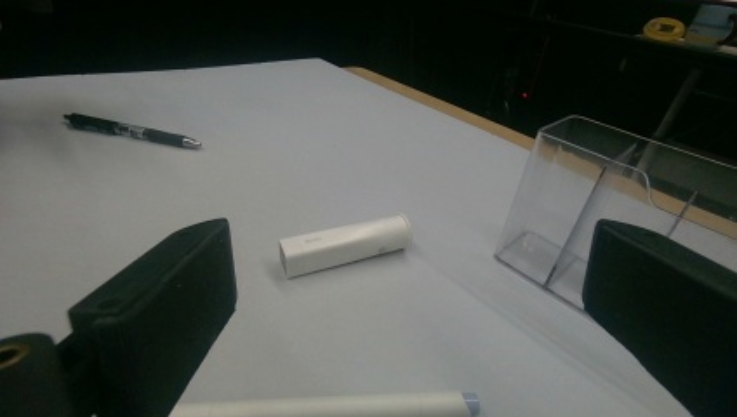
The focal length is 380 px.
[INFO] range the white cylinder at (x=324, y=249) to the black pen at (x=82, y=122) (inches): 12.1
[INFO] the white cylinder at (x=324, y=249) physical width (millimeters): 23
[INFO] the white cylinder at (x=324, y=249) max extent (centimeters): 9.0
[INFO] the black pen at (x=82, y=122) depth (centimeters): 37.2
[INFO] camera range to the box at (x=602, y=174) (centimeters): 20.8
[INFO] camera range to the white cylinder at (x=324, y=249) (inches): 9.5
